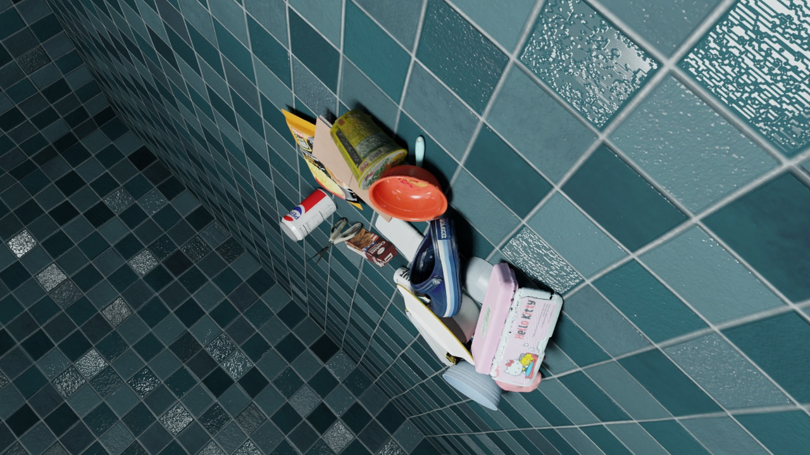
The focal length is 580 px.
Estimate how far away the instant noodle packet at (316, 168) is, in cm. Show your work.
Edge pixels: (281, 109), (362, 209)
Physical size ≈ 27.3 cm
Size in the image = √((362 - 281)² + (209 - 109)²) = 129 px
Distance from the camera = focal length · physical size / size in the image = 580 · 27.3 / 129 = 122.7 cm
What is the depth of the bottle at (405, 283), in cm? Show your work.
Edge pixels: (401, 267), (425, 301)
Physical size ≈ 9.6 cm
Size in the image = √((425 - 401)² + (301 - 267)²) = 42 px
Distance from the camera = focal length · physical size / size in the image = 580 · 9.6 / 42 = 132.6 cm
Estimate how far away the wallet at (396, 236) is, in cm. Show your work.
Edge pixels: (377, 216), (415, 254)
Physical size ≈ 10.8 cm
Size in the image = √((415 - 377)² + (254 - 216)²) = 54 px
Distance from the camera = focal length · physical size / size in the image = 580 · 10.8 / 54 = 116.0 cm
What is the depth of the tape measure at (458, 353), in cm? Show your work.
Edge pixels: (442, 342), (473, 364)
Physical size ≈ 9.2 cm
Size in the image = √((473 - 442)² + (364 - 342)²) = 38 px
Distance from the camera = focal length · physical size / size in the image = 580 · 9.2 / 38 = 140.4 cm
